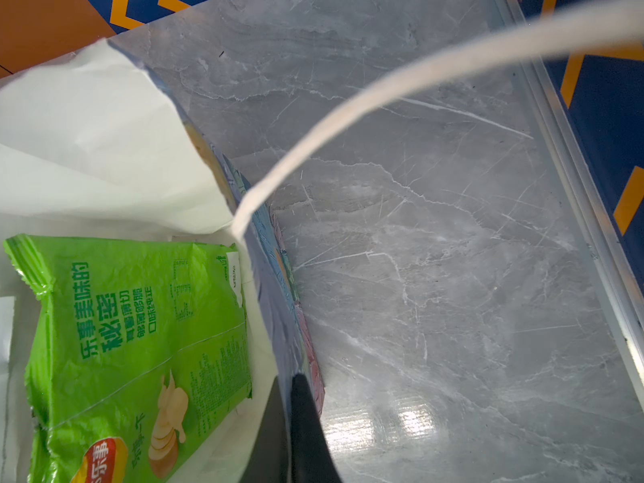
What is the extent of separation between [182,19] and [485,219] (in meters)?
0.503

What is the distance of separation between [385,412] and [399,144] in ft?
0.984

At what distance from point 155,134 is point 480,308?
0.354m

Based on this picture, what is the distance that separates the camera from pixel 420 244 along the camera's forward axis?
13.46 inches

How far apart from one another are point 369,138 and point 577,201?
24.6cm

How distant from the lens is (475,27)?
1.221 feet

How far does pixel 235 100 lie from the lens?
0.368 metres

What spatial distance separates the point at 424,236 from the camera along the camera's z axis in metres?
0.343

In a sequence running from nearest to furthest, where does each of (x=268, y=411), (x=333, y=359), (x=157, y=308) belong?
1. (x=268, y=411)
2. (x=157, y=308)
3. (x=333, y=359)

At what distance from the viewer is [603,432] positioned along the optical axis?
319mm

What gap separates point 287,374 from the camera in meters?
0.084

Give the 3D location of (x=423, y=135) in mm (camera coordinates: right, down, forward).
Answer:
(125, -126, 357)

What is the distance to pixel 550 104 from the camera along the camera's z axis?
0.406m

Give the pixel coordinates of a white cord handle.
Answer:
(330, 117)

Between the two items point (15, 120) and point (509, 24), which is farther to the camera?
point (509, 24)

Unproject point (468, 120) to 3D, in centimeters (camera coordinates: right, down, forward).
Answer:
(17.9, -14.2, 35.8)

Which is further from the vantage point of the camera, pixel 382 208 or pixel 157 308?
pixel 382 208

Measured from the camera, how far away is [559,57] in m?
0.395
